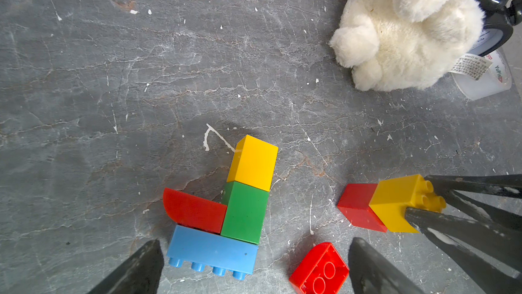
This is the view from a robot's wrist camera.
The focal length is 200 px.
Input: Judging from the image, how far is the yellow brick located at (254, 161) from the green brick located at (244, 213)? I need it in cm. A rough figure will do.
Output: 4 cm
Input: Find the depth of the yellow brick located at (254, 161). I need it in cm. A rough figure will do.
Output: 17 cm
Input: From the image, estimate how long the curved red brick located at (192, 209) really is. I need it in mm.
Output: 44 mm
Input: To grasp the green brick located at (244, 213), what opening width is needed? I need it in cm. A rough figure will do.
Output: 3 cm
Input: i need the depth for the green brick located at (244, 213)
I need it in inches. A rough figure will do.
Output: 6 in
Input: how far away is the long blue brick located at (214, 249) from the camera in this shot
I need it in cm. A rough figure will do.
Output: 15 cm
